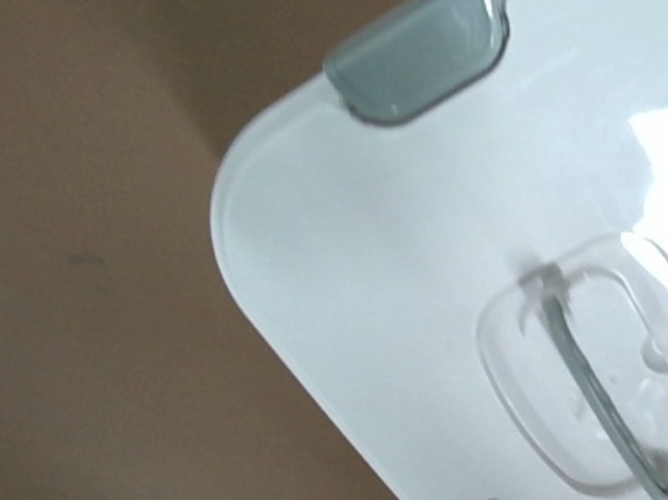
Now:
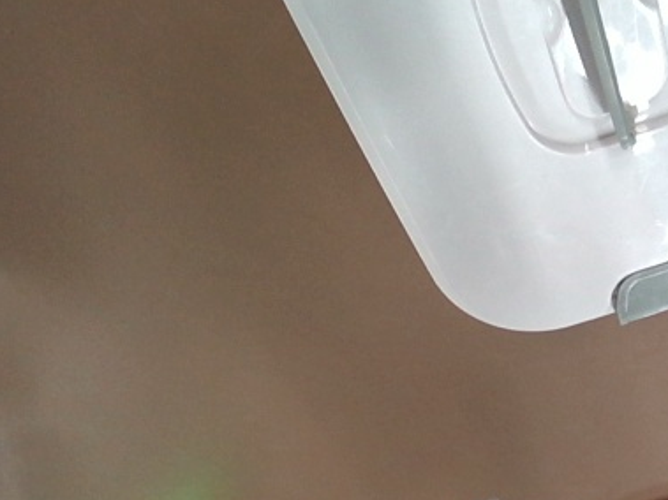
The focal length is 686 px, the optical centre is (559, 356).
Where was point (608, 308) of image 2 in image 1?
out of view
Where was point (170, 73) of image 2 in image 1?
[253, 431]
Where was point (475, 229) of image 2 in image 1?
out of view
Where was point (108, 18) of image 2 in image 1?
[201, 400]
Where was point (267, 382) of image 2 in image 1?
out of view
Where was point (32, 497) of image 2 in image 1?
out of view
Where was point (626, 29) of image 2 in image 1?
[645, 392]
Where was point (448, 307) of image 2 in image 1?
out of view
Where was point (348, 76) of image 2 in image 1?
[401, 474]
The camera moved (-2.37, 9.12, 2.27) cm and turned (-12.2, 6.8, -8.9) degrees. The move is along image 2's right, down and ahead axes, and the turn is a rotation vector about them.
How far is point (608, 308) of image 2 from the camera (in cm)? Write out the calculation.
Same point in image 1: out of view, so can't triangulate
Depth by eye ≈ 37.6 cm
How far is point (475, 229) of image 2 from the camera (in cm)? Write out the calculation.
Same point in image 1: out of view, so can't triangulate
Depth by eye ≈ 33.6 cm
